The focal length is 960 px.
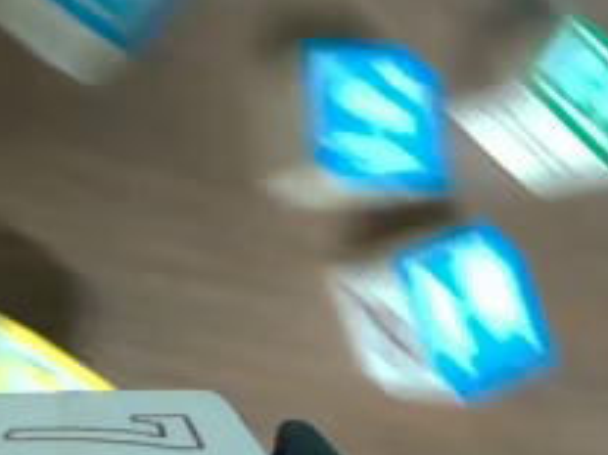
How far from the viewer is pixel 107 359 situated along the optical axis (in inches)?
8.72

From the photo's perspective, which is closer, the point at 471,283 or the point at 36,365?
the point at 36,365

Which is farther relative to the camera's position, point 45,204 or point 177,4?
point 177,4

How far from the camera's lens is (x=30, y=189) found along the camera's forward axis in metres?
0.217

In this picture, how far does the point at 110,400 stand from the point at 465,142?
7.76 inches

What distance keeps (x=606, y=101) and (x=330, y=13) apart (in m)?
0.072

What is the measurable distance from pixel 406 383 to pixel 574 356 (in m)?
0.066

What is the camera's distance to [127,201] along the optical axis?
0.228 m

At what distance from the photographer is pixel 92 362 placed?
22.0cm

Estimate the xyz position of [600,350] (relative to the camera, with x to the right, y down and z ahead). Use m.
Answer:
(0.079, 0.033, 0.291)

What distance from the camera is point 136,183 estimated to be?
23.0 centimetres

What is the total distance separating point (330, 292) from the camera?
0.252 metres

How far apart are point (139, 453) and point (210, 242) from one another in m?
0.158

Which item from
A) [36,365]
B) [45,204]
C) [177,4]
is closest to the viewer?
[36,365]

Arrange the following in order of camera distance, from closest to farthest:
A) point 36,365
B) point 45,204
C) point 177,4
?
1. point 36,365
2. point 45,204
3. point 177,4

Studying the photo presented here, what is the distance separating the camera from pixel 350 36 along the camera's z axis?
0.868ft

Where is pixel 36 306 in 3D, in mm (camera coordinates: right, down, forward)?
(-61, 19, 214)

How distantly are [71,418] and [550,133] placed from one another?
0.194m

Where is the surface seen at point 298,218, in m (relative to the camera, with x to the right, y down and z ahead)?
(-0.003, -0.002, 0.250)

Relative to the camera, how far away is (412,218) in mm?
267

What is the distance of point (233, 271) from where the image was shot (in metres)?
0.240

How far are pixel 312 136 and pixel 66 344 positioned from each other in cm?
7.4
